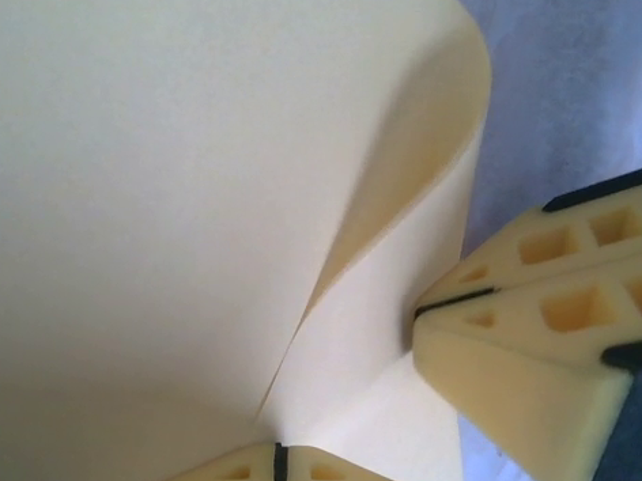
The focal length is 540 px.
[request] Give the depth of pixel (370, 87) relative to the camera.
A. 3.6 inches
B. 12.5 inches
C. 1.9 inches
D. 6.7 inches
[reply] A.
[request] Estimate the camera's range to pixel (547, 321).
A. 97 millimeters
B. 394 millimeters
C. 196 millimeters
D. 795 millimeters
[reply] A.
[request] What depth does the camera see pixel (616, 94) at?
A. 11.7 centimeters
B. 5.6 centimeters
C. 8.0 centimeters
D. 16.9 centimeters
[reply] D.
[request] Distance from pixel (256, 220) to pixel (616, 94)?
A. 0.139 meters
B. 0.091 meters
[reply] A.
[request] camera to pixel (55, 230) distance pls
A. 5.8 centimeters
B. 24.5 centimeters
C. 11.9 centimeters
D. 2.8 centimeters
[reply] A.
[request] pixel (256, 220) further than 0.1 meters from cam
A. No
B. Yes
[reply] A.
